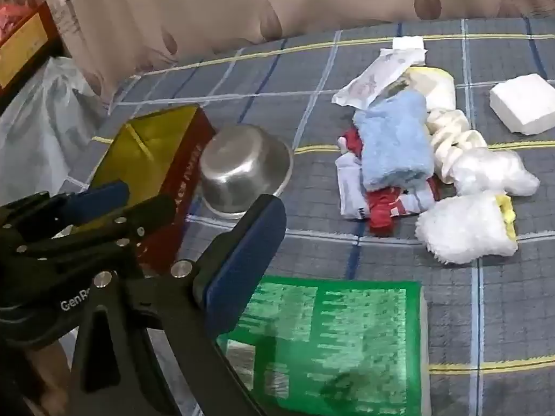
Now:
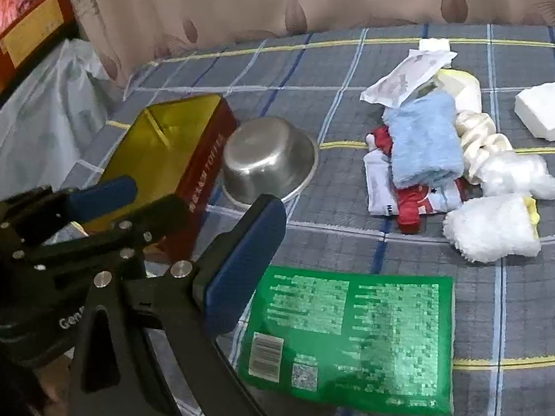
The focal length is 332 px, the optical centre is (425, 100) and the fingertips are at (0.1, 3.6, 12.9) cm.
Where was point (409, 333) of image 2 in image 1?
[376, 340]
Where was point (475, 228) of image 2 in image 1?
[446, 229]
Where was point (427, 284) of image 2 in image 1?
[395, 289]
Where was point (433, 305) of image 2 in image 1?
[400, 310]
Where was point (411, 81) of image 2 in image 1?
[380, 81]
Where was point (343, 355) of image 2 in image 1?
[312, 362]
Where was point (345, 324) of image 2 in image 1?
[313, 331]
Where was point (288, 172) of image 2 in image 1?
[263, 178]
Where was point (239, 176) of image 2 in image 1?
[216, 185]
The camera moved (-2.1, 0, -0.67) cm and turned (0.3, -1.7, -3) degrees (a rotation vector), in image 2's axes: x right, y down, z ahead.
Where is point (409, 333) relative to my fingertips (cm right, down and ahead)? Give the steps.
In image 1: (376, 340)
Lens distortion: too large to triangulate
Depth ≈ 15.7 cm
Right of the camera ≈ -0.9 cm
Down from the camera ≈ 13.5 cm
Offset = (right, down, depth) − fingertips = (-0.9, 13.5, 15.7) − (0.1, 3.6, 12.9) = (-1.0, 9.9, 2.8) cm
Between the fingers? no
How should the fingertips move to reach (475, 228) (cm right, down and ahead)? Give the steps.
In image 1: (446, 229)
Lens distortion: too large to triangulate
Depth ≈ 24.1 cm
Right of the camera ≈ 3.9 cm
Down from the camera ≈ 10.0 cm
Offset = (right, down, depth) − fingertips = (3.9, 10.0, 24.1) − (0.1, 3.6, 12.9) = (3.8, 6.4, 11.2) cm
Between the fingers? no
